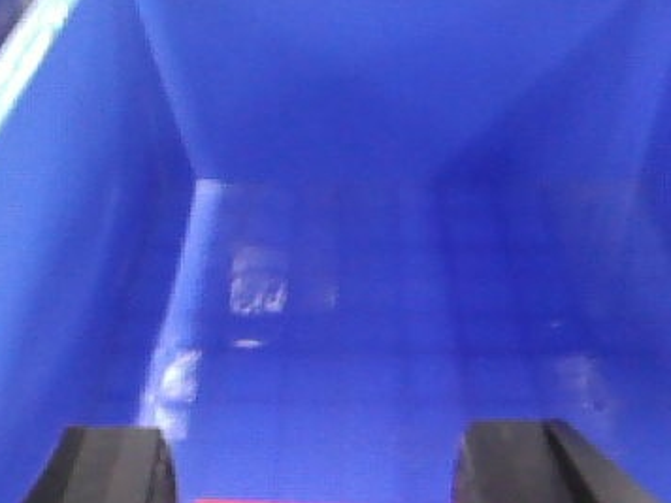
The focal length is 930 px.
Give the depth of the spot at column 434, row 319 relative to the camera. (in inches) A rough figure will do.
Depth: 20 in.
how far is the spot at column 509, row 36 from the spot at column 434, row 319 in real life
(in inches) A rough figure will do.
They're about 7 in apart.
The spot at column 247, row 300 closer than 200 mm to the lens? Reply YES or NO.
NO.
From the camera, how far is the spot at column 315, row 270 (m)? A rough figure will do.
0.54 m.
